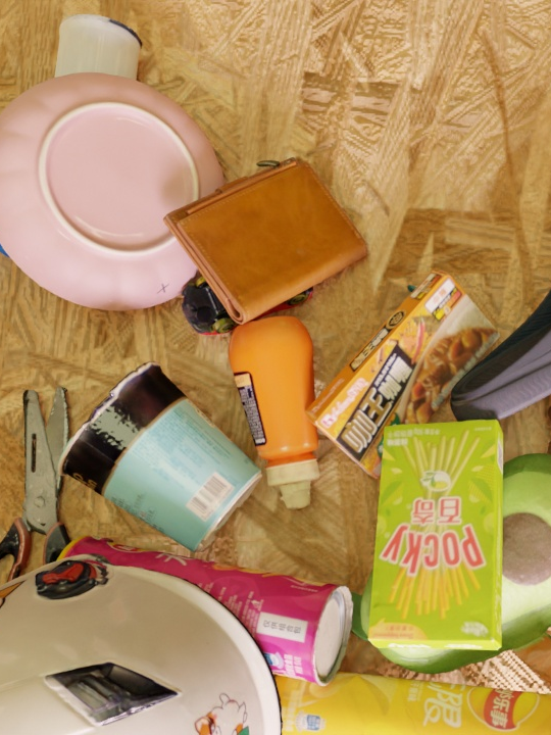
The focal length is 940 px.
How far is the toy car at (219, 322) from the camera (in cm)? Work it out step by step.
Opposite edges: (184, 287), (304, 302)
Actual span across the line of sight ≈ 9.8 cm
Apparent span = sqrt((304 - 184)^2 + (302 - 287)^2) = 121 px
Depth = focal length * actual span / apparent span = 940 * 9.8 / 121 = 76.1 cm
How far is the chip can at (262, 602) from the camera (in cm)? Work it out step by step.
Opposite edges: (59, 559), (352, 617)
Actual span across the line of sight ≈ 21.5 cm
Apparent span = sqrt((352 - 59)^2 + (617 - 559)^2) = 299 px
Depth = focal length * actual span / apparent span = 940 * 21.5 / 299 = 67.6 cm
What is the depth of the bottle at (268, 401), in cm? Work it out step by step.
Opposite edges: (276, 315), (288, 508)
Actual span across the line of sight ≈ 15.1 cm
Apparent span = sqrt((288 - 276)^2 + (508 - 315)^2) = 193 px
Depth = focal length * actual span / apparent span = 940 * 15.1 / 193 = 73.5 cm
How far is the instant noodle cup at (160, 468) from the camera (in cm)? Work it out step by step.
Opposite edges: (95, 409), (225, 521)
Actual span across the line of sight ≈ 13.0 cm
Apparent span = sqrt((225 - 95)^2 + (521 - 409)^2) = 172 px
Depth = focal length * actual span / apparent span = 940 * 13.0 / 172 = 71.0 cm
